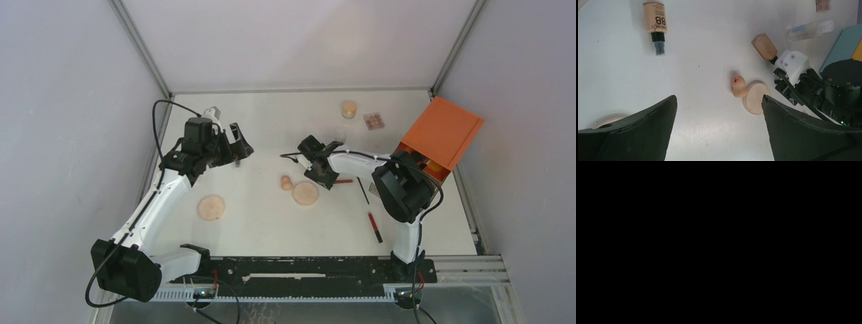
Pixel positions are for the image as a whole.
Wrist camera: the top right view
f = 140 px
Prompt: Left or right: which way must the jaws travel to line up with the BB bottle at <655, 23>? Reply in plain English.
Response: Aligning the TCP with the BB bottle at <655, 23> requires a shift to the left.

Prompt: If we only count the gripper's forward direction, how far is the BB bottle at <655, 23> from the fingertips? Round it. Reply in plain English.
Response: Ignoring sideways offset, the BB bottle at <655, 23> is ahead of the fingertips along the gripper's axis by 16 cm.

